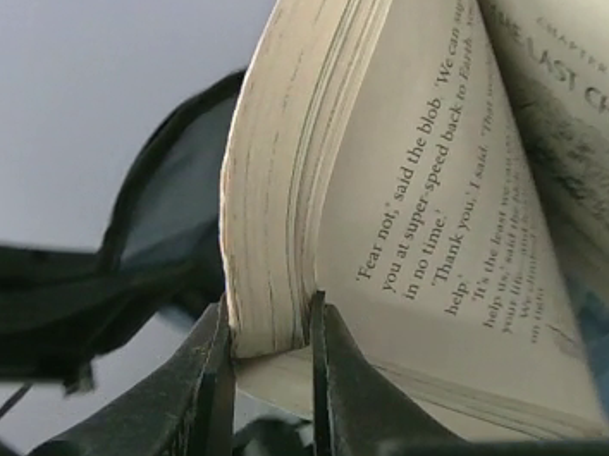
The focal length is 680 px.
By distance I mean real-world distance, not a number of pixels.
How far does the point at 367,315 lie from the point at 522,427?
55 millimetres

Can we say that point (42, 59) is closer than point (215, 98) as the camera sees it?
No

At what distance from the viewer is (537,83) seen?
0.611 ft

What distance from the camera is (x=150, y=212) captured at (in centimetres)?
35.4

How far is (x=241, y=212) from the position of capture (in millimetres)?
132

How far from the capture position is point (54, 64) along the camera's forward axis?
723 mm

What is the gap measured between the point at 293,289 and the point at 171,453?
0.072 metres

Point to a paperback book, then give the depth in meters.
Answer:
(437, 169), 0.160 meters

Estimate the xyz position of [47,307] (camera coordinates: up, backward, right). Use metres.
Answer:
(-0.038, -0.323, -0.123)

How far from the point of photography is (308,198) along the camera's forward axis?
138mm

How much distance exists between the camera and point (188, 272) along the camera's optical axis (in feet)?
1.174

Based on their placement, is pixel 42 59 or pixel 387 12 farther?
pixel 42 59

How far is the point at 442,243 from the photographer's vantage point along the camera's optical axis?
0.161 m

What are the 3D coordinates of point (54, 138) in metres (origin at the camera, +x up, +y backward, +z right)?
(0.098, -0.737, -0.274)

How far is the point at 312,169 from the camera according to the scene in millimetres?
137

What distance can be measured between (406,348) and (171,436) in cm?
9.2

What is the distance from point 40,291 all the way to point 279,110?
23.2 centimetres

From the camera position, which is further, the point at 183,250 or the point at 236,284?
the point at 183,250
